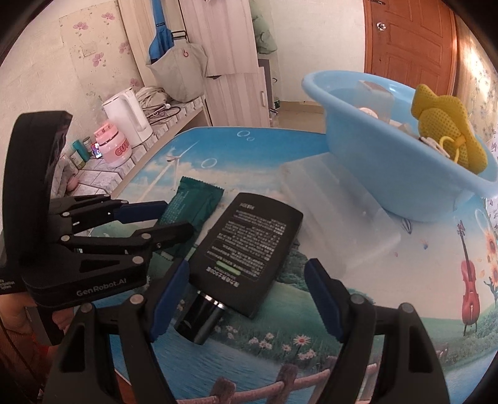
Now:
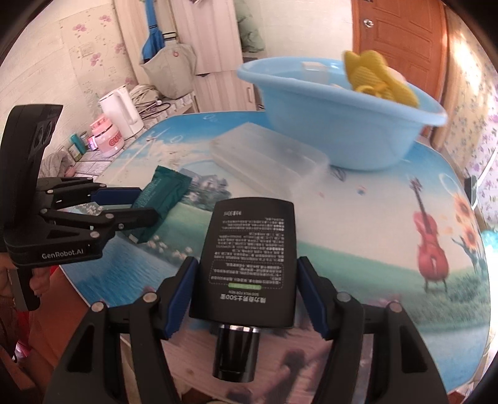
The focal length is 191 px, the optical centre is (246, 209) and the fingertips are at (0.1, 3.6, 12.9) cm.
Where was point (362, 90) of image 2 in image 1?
[442, 142]
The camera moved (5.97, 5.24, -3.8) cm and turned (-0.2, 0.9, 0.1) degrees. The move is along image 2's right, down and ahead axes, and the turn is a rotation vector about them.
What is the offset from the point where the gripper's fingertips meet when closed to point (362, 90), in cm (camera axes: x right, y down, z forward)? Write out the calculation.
Same point in image 1: (442, 142)
Lens distortion: too large to triangulate
Depth: about 12.8 cm
Right of the camera: about 10.8 cm
Down from the camera: about -11.1 cm
Offset = (right, down, depth) - fingertips = (10.8, -11.1, 12.8) - (0.1, 3.6, 12.9) = (10.7, -14.7, -0.1) cm
Is that point where the fingertips would close? no
